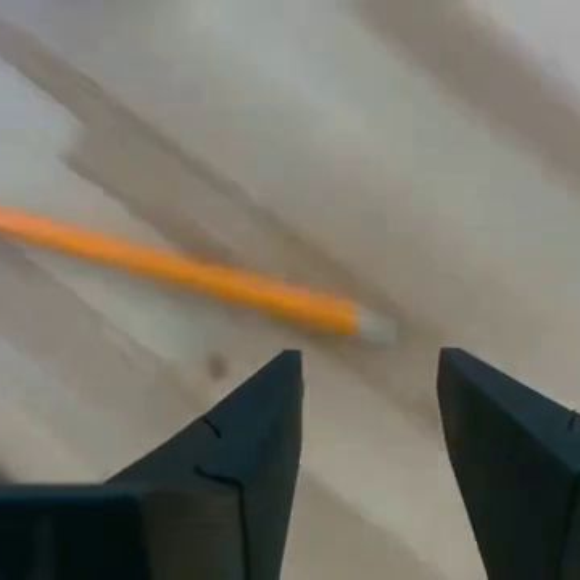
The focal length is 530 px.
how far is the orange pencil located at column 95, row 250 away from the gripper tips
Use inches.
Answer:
The gap is 3.7 in.
